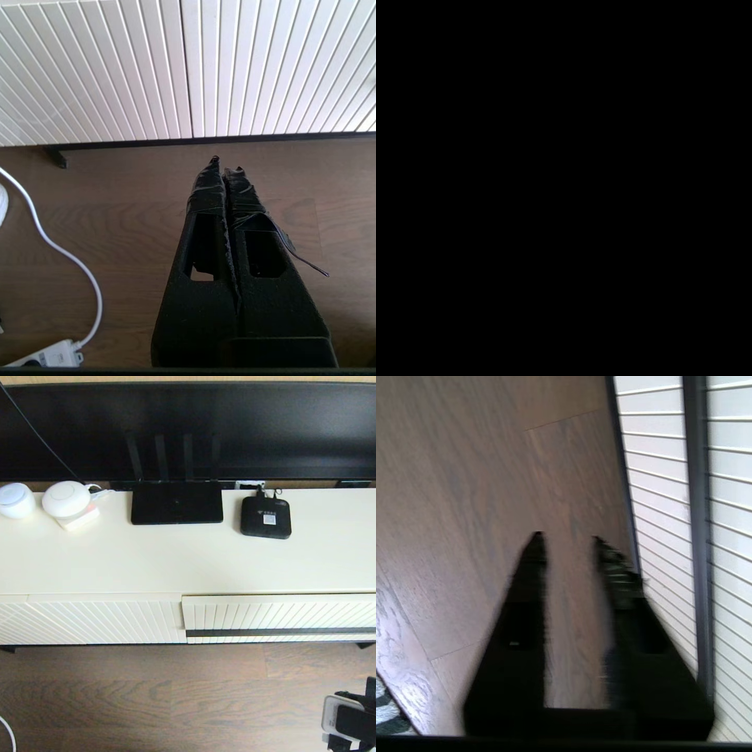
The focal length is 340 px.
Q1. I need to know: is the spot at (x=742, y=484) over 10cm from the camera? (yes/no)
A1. Yes.

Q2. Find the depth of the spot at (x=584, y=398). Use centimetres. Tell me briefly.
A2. Somewhere near 49.2cm.

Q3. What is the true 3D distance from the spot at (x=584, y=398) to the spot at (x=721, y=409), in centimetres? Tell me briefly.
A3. ~30.1cm

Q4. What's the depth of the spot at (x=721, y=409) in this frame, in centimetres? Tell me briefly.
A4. About 23.6cm.

